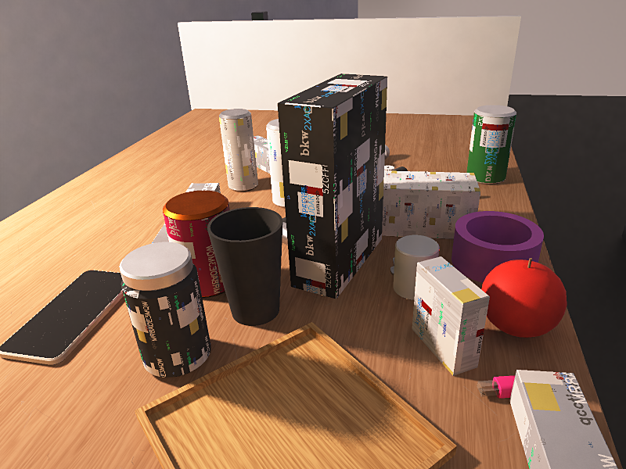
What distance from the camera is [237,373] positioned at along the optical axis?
18.05 inches

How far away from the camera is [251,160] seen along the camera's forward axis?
2.690 feet

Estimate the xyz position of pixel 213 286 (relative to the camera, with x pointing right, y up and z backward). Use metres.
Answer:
(-0.116, -0.061, -0.562)

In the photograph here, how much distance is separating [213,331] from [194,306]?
0.291 ft

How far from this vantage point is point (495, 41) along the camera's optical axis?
1110 millimetres

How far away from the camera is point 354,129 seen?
507 mm

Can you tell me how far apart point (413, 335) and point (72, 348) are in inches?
13.88

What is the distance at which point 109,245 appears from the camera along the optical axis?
693mm

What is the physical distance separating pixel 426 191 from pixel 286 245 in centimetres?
20.5

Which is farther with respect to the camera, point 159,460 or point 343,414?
point 343,414

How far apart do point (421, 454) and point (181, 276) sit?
0.244 m

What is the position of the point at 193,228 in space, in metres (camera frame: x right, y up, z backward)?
(-0.129, 0.006, -0.522)

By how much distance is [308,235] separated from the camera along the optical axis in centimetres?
53.4

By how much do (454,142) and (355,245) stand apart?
1.805ft

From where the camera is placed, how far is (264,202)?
0.798m

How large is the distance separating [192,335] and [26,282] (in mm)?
308

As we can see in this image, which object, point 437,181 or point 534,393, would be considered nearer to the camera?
point 534,393

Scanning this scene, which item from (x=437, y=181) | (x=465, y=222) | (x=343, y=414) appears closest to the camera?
(x=343, y=414)

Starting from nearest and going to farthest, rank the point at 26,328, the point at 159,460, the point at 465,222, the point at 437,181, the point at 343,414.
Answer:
the point at 159,460
the point at 343,414
the point at 26,328
the point at 465,222
the point at 437,181

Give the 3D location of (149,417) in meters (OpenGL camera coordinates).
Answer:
(-0.142, -0.158, -0.417)

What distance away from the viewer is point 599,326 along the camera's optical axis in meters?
1.694

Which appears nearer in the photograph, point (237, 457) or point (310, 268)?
point (237, 457)

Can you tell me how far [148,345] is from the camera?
0.437 meters
